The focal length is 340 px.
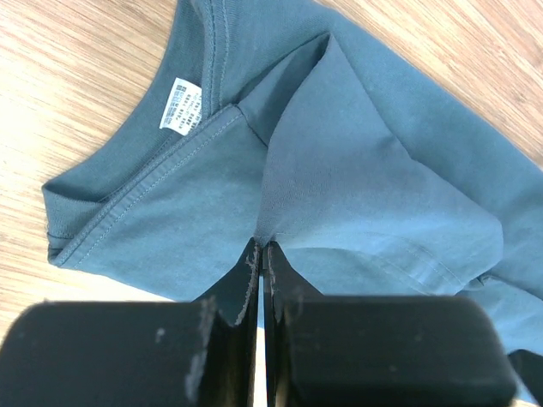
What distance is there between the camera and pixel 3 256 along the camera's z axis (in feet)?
0.609

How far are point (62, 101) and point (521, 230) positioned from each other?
33.1 centimetres

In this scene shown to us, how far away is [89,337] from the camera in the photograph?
0.103 ft

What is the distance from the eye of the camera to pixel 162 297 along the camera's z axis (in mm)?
219

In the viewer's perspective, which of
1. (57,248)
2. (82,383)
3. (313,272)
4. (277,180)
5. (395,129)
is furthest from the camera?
(313,272)

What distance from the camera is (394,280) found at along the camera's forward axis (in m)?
0.257

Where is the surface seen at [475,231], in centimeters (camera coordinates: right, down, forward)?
(14.8, 2.1, 24.2)

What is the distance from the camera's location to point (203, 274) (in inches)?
8.48

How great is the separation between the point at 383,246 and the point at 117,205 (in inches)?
6.65

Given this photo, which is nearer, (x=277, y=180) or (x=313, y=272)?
(x=277, y=180)

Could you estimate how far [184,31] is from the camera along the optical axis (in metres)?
0.165

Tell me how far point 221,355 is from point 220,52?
5.77 inches

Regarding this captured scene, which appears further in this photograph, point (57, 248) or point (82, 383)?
point (57, 248)

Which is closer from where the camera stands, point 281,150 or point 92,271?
point 281,150

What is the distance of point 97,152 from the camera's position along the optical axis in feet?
0.578

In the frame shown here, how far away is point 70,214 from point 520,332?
0.391 metres

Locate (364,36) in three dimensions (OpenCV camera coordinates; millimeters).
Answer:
(49, -88, 176)

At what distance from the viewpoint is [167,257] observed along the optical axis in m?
0.203

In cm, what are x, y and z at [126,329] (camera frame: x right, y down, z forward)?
(-1.4, 1.2, 3.2)

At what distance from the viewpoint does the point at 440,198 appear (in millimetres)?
210

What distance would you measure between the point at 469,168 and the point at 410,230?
0.224 feet

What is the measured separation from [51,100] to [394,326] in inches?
7.41

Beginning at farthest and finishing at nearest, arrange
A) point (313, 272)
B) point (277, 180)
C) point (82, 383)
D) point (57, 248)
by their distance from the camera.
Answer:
1. point (313, 272)
2. point (57, 248)
3. point (277, 180)
4. point (82, 383)
